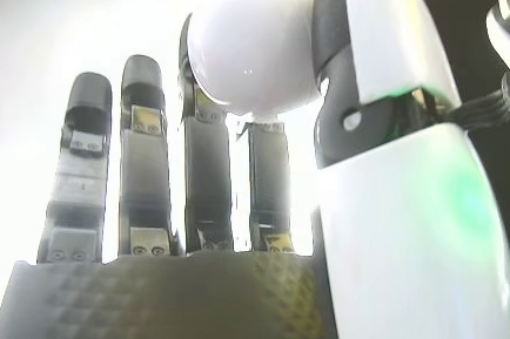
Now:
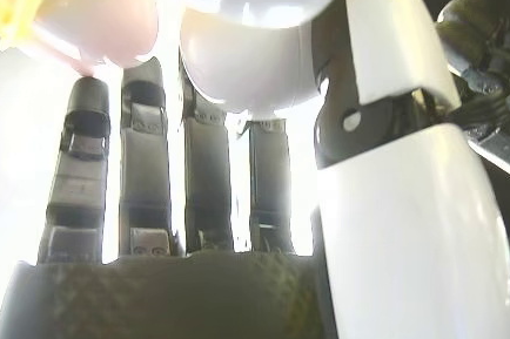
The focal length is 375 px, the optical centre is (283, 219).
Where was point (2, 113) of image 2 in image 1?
[73, 33]
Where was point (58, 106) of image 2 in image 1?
[125, 43]
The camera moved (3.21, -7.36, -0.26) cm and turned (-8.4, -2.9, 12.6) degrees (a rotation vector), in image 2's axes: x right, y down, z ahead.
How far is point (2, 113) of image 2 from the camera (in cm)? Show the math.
Same point in image 1: (73, 33)
Lens distortion: too large to triangulate
Depth by eye ≈ 29.8 cm
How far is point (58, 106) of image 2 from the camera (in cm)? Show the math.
Same point in image 1: (125, 43)
Lens distortion: too large to triangulate
Depth by eye ≈ 31.4 cm
